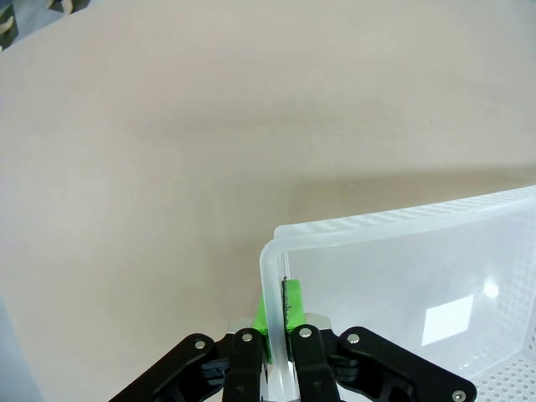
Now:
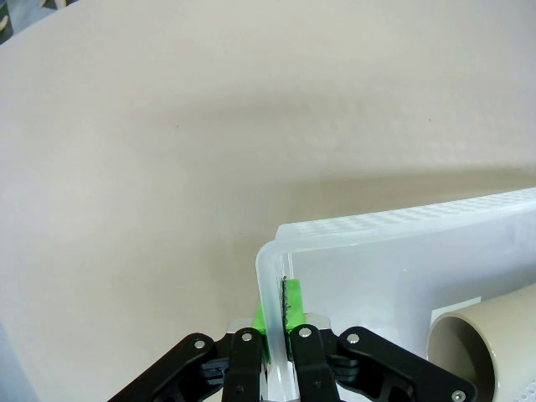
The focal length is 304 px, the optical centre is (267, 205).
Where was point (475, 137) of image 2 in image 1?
[471, 138]
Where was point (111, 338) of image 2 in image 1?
[124, 328]
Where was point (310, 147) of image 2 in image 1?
[324, 144]
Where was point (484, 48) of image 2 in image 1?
[480, 58]
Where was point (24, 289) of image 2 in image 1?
[36, 280]
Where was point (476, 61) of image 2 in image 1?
[473, 69]
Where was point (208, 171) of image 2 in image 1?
[230, 164]
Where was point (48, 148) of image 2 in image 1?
[69, 140]
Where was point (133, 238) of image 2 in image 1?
[153, 227]
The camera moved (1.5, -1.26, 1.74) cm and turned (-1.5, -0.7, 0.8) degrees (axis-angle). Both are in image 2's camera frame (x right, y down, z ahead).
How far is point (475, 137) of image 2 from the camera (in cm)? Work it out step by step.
In image 1: (471, 138)
Lens distortion: too large to triangulate
Depth ~ 18.5 cm
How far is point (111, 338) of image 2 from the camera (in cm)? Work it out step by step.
In image 1: (124, 328)
Lens distortion: too large to triangulate
Depth ~ 25.0 cm
